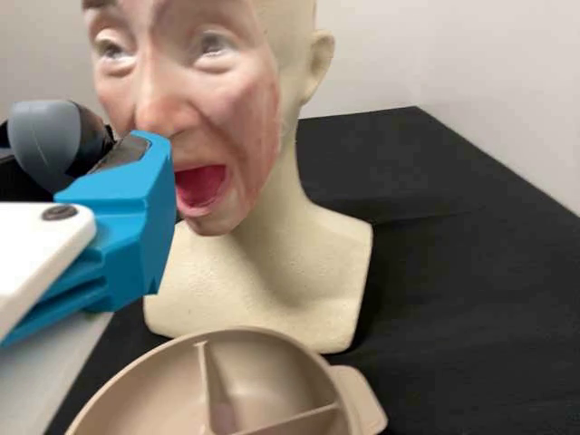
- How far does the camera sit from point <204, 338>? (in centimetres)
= 30.8
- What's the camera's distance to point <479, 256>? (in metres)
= 0.430
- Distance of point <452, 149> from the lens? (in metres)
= 0.701
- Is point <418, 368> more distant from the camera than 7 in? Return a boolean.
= True
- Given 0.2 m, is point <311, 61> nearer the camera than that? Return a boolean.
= False
